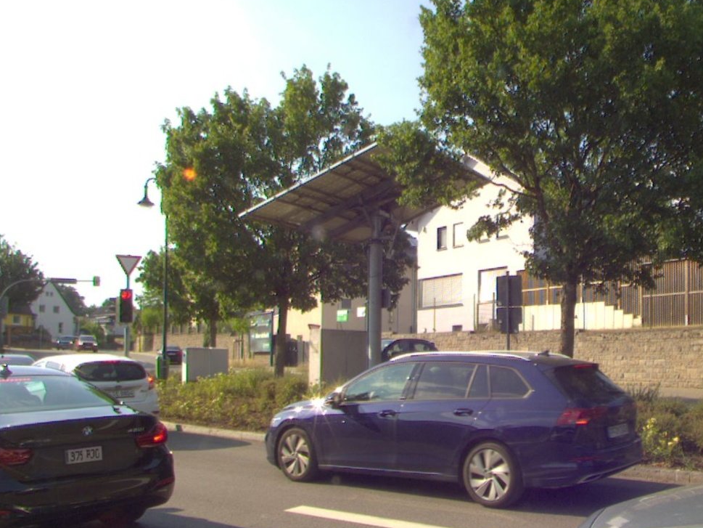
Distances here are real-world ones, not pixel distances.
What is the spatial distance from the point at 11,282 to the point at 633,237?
56244 millimetres

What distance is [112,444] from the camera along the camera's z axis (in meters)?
5.64

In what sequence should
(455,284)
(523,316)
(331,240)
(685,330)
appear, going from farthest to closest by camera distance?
(455,284)
(685,330)
(331,240)
(523,316)

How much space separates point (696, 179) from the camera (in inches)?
342

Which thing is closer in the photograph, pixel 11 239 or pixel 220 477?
pixel 220 477

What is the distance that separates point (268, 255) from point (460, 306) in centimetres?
2366

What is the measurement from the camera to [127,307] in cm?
2618

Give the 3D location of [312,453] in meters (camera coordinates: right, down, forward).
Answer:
(-0.44, 2.08, 8.18)

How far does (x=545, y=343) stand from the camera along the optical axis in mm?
28610

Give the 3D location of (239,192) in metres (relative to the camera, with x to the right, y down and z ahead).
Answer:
(-2.65, -1.64, 18.62)

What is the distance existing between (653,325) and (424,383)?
73.1ft

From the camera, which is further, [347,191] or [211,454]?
[347,191]

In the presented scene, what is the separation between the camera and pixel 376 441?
749cm

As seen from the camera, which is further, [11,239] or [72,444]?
[11,239]

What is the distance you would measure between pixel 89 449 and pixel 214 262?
12.1 m

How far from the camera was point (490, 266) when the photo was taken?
1536 inches

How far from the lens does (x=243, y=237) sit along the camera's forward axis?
17.6 meters

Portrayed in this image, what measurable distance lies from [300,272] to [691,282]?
15.8m

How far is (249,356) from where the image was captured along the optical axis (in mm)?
54616

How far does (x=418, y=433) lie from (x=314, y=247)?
11.5m

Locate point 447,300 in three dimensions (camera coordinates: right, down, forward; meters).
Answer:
(5.73, 2.04, 42.26)

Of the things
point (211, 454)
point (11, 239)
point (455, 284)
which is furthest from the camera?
point (11, 239)

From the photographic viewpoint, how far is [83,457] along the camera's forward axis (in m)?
5.44
